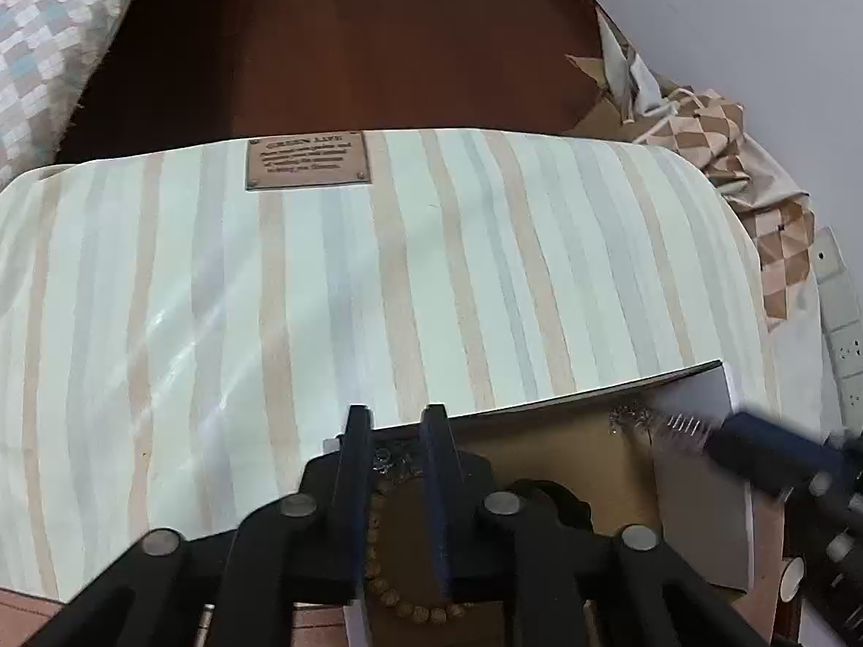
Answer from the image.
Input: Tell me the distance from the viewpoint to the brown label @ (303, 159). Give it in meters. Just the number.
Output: 0.261
